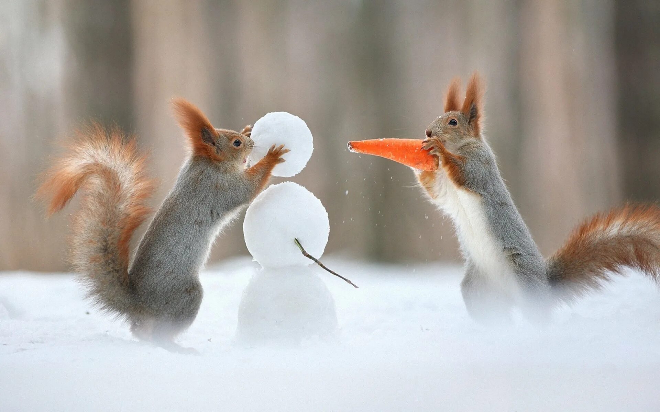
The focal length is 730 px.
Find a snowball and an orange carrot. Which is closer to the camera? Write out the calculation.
Snowball: at (285, 306), depth: about 63.4 cm
Orange carrot: at (397, 151), depth: about 72.5 cm
Compare the depths: 63.4 < 72.5
Answer: snowball
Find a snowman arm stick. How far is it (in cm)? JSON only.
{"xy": [321, 263], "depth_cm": 64.5}
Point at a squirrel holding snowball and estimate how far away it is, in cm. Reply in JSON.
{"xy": [172, 225], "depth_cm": 67.6}
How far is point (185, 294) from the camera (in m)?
0.660
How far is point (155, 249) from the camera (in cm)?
66.8
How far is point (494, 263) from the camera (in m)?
0.699
